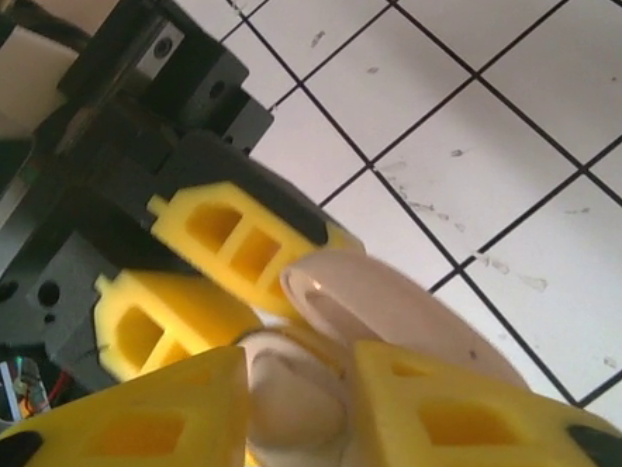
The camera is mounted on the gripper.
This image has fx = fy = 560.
If the jaws kept going straight ahead, would they pass within 3 centimetres of the lid near (400,311)? Format: JSON
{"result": true}
i need the depth for the earbud near (294,407)
In centimetres, please. Roughly is fine. Format: JSON
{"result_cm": 9}
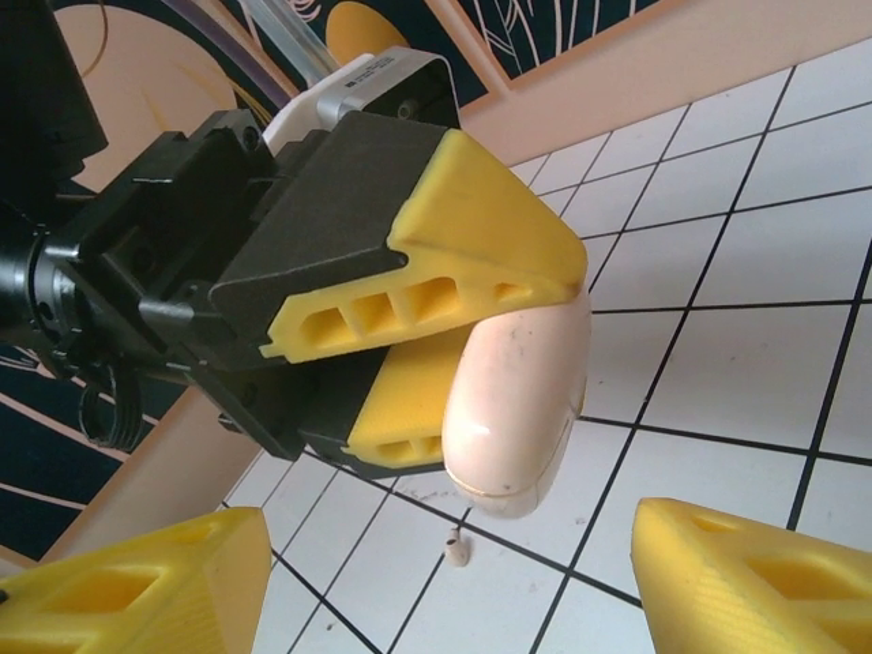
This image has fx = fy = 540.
If the jaws kept going straight ahead, would they pass within 1 centimetre of the case? Format: JSON
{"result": false}
i need the depth for the case
In centimetres, please. Roughly is fine. Format: JSON
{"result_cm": 10}
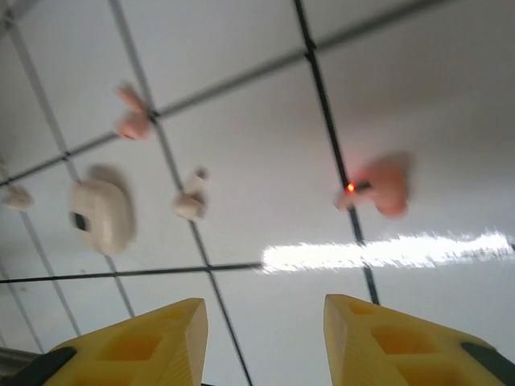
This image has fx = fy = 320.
If the jaws kept going straight ahead, would they pass within 3 centimetres of the pink earbud near (385,186)? Format: JSON
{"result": false}
i need the depth for the cream case near (100,215)
In centimetres, please. Roughly is fine. Format: JSON
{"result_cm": 21}
